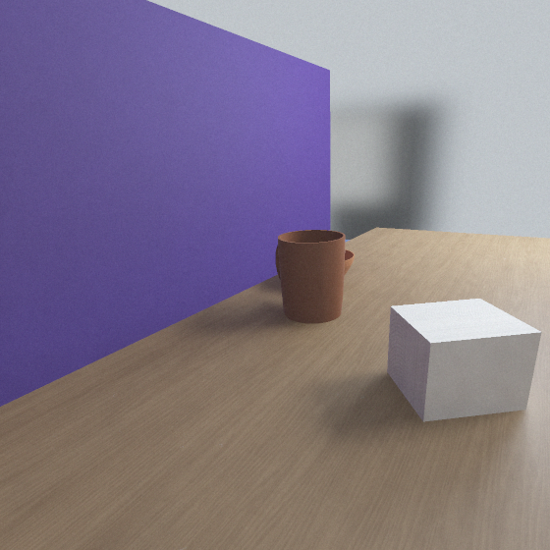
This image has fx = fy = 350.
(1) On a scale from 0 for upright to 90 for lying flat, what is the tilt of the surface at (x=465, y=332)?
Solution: 90 degrees.
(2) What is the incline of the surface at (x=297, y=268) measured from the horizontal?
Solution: 89 degrees.
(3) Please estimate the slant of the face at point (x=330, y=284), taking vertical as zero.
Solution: 2 degrees.
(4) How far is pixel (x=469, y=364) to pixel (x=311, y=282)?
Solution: 21 cm.
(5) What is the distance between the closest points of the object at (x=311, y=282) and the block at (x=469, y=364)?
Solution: 13 cm.
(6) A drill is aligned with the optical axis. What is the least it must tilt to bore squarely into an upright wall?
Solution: 18 degrees.
